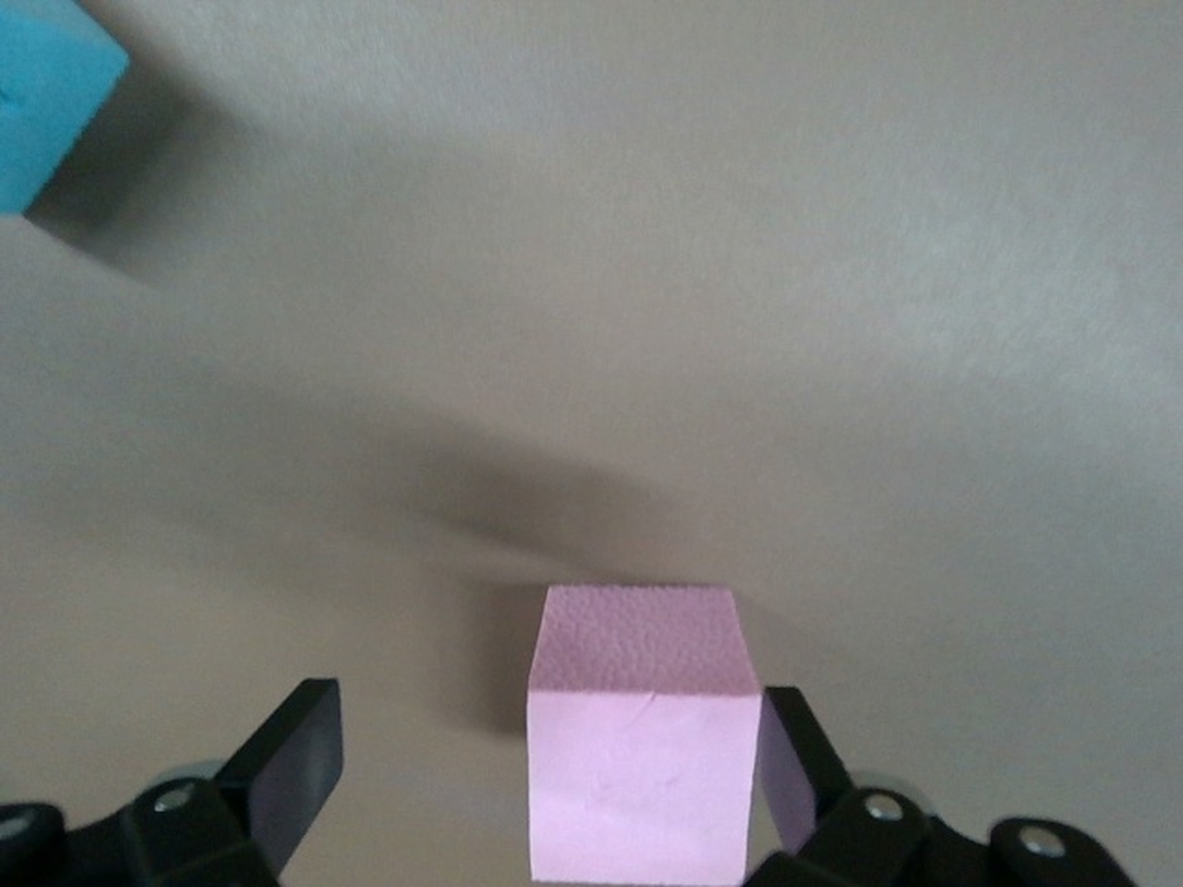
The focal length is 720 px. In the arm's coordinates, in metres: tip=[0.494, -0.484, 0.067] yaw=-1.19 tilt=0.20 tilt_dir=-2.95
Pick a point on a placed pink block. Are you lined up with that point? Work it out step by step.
Placed pink block: pixel (642, 710)
Going straight down, the gripper lands at: (561, 663)
Gap right in the image ≈ 0.021 m
Gap up in the image ≈ -0.006 m
Image right, in the arm's axes = (cos(yaw), sin(yaw)) = (cos(-1.19), sin(-1.19)) = (0.372, -0.928)
Image up, in the arm's axes = (-sin(yaw), cos(yaw)) = (0.928, 0.372)
Move = gap right * image right + gap up * image up = 0.021 * (0.372, -0.928) + (-0.006) * (0.928, 0.372) = (0.002, -0.022) m
New position = tip + move = (0.494, -0.484) + (0.002, -0.022) = (0.496, -0.506) m
Length of the move = sqrt(0.002^2 + (-0.022)^2) = 0.022 m
Lined up (within 0.02 m)? 0.022 >= 0.02, so no
